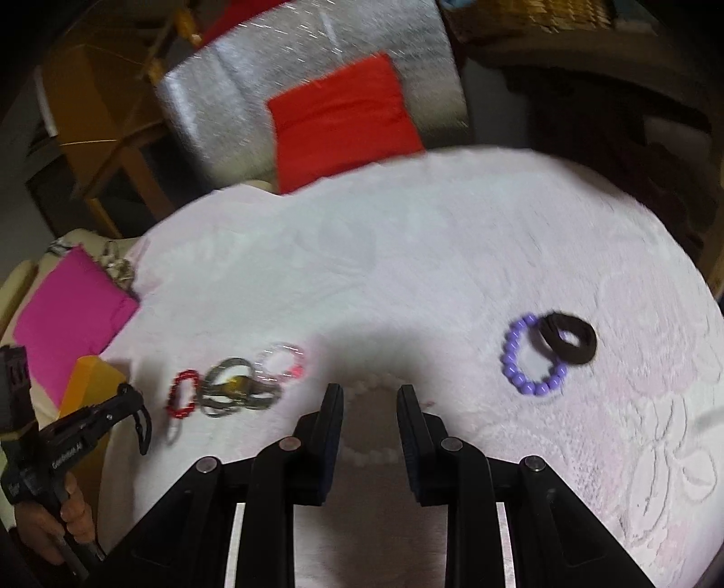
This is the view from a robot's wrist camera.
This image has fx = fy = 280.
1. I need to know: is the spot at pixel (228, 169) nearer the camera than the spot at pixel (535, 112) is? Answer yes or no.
no
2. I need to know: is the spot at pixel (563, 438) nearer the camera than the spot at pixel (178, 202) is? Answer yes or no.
yes
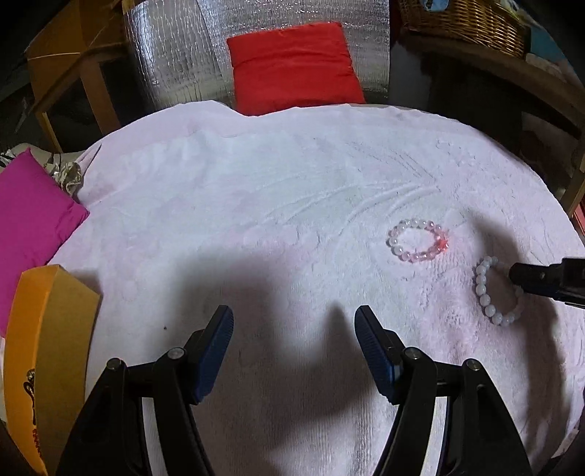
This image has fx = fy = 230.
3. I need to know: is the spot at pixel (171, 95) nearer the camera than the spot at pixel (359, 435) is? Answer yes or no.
no
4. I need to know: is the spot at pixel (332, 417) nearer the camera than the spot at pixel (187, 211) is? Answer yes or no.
yes
